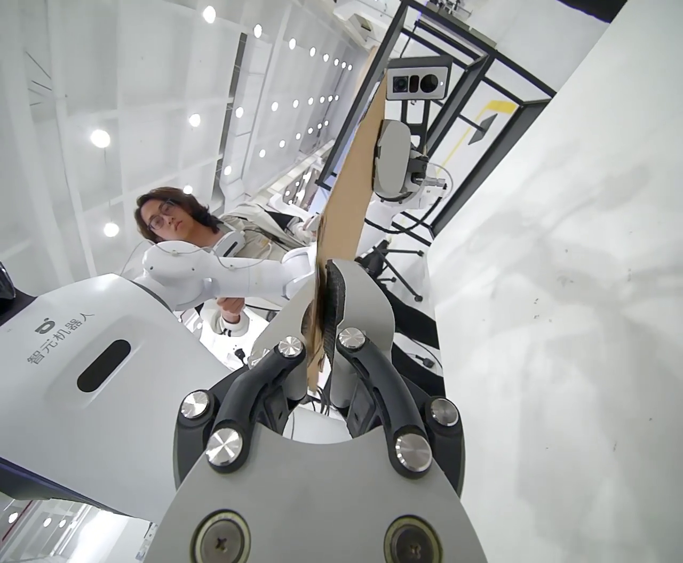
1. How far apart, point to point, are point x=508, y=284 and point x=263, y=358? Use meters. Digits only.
0.378
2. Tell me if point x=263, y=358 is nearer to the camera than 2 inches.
nope
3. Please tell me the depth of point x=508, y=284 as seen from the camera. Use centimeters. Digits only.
34.9
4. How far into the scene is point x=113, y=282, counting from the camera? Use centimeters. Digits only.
37.3
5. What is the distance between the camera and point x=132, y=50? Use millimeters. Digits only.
2336
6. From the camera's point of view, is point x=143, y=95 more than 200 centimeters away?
yep
